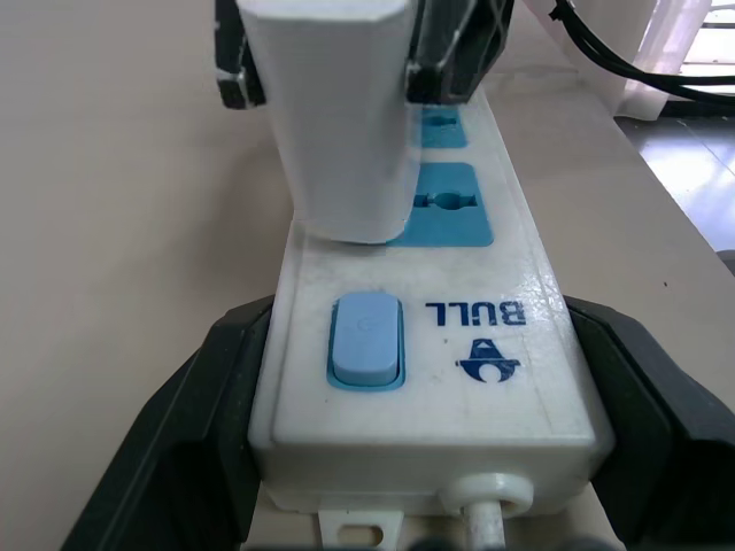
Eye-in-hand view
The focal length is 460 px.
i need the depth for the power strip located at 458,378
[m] 0.075 m
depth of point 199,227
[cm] 14.6 cm
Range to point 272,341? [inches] 3.2 in
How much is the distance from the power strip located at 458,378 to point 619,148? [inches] 6.3 in
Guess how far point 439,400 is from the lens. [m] 0.073 m
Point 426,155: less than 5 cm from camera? No
